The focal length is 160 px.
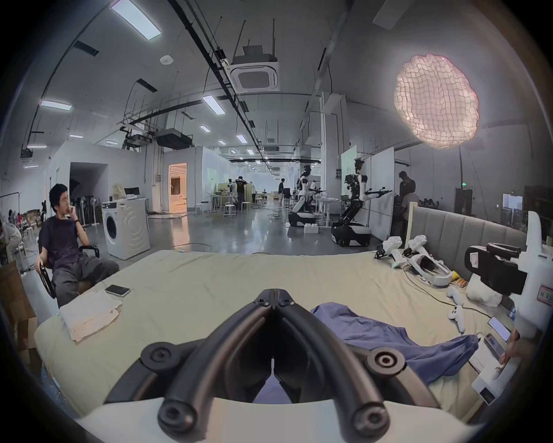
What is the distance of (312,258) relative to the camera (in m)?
0.993

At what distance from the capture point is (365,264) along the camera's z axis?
877 millimetres

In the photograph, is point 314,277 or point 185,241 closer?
point 314,277

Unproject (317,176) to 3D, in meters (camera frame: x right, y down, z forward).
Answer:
(1.868, -2.057, 7.131)

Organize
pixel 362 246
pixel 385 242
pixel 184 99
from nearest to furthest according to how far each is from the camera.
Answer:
pixel 385 242 → pixel 362 246 → pixel 184 99

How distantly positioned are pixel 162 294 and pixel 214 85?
5.306 meters

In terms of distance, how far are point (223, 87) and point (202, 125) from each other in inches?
146.73

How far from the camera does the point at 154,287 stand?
1.843 ft

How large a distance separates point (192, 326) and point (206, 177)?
7.146 metres

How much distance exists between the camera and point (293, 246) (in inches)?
108.53

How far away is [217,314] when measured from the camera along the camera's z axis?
47.5 cm

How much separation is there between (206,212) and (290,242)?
14.793 ft

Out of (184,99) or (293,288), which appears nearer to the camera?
(293,288)

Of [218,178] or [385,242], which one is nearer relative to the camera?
[385,242]

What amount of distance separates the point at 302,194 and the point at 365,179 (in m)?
1.853

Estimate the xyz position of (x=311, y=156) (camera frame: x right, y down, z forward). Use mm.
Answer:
(1608, -3046, 7102)

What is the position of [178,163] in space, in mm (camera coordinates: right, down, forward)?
(-4433, -2643, 6168)

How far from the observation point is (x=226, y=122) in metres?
6.120

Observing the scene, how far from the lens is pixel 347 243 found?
101.51 inches

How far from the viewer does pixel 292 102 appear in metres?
5.518

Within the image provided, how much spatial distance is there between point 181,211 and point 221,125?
13.971 feet

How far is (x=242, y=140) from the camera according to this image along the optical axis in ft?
22.304

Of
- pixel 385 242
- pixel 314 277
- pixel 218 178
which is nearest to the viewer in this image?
pixel 314 277
